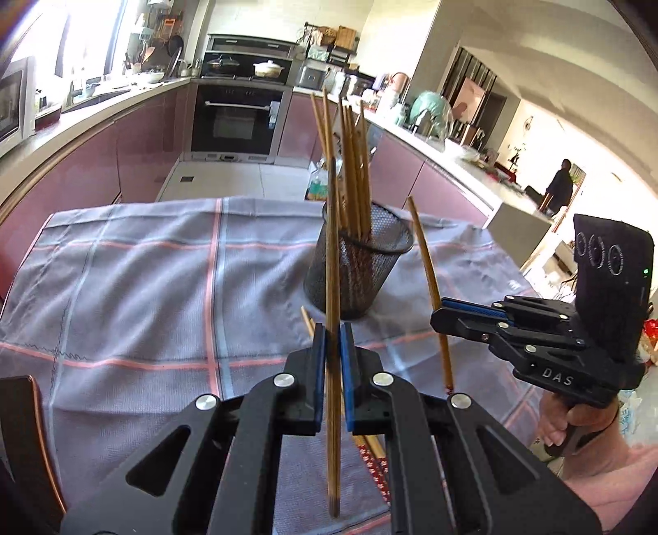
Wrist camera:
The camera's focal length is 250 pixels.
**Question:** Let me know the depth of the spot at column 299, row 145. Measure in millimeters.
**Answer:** 2194

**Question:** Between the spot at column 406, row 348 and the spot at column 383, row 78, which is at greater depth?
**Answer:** spot at column 383, row 78

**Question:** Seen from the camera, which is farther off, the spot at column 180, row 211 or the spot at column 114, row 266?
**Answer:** spot at column 180, row 211

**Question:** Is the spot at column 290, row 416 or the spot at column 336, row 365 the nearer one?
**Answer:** spot at column 290, row 416

